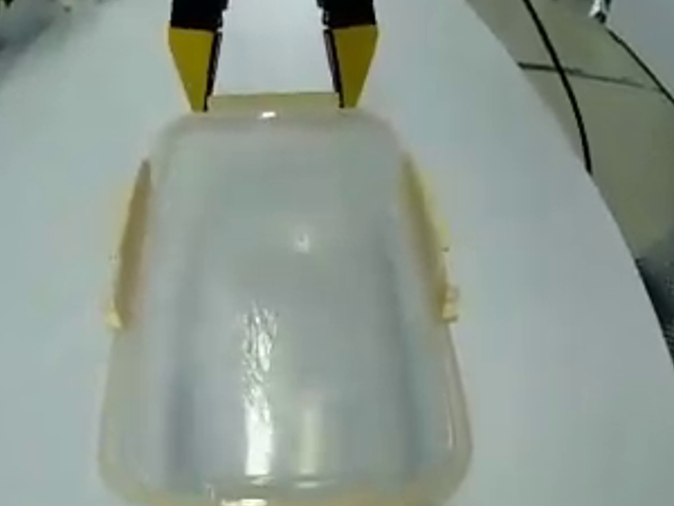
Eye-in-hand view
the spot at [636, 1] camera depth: 202.8 centimeters.
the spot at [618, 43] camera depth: 233.5 centimeters.
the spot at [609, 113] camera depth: 183.8 centimeters.
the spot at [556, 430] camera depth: 19.8 centimeters.
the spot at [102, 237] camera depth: 26.1 centimeters.
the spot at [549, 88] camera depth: 187.4 centimeters.
